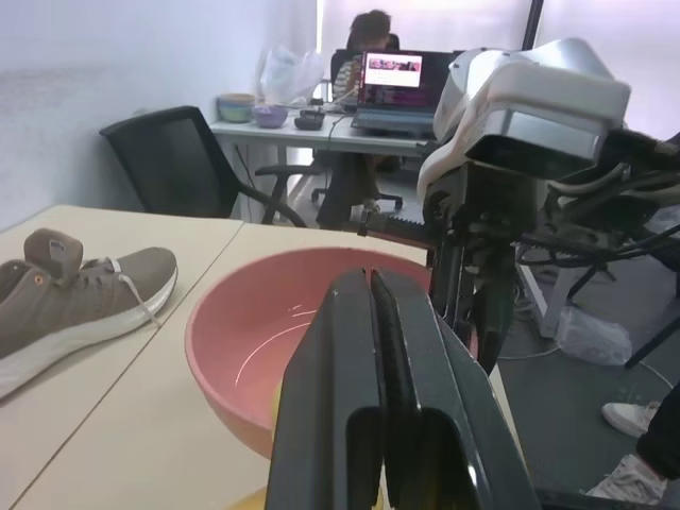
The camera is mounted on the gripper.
**I'm trying to tell which is farther from the camera, point (511, 107) or the grey-brown shoe.**
grey-brown shoe

**Report the depth value at the pink bowl seen at (238, 351). (Unit: inches) Roughly is fine. Digits only.**
10

